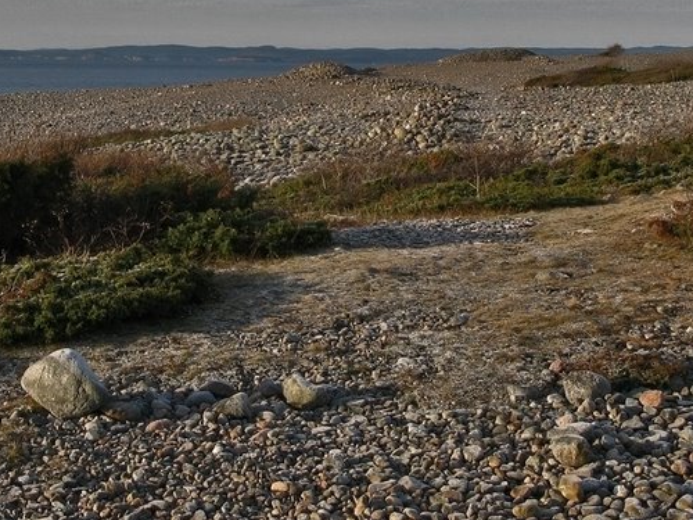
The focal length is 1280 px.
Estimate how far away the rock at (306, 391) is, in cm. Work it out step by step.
Edges: (281, 384), (328, 402)
True size ≈ 26.7 cm
Apparent size = sqrt((328 - 281)^2 + (402 - 384)^2) = 50 px
Distance from the camera = focal length * true size / apparent size = 1280 * 26.7 / 50 = 683.5 cm
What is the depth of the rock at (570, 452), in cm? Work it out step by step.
Edges: (549, 449), (592, 449)
True size ≈ 20.1 cm
Apparent size = 592 - 549 = 43 px
Distance from the camera = focal length * true size / apparent size = 1280 * 20.1 / 43 = 598.3 cm
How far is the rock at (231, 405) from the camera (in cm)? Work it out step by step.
Edges: (213, 409), (253, 409)
True size ≈ 21.0 cm
Apparent size = 253 - 213 = 40 px
Distance from the camera = focal length * true size / apparent size = 1280 * 21.0 / 40 = 672.0 cm
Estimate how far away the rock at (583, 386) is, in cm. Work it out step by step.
Edges: (561, 387), (612, 387)
True size ≈ 26.9 cm
Apparent size = 612 - 561 = 51 px
Distance from the camera = focal length * true size / apparent size = 1280 * 26.9 / 51 = 675.1 cm
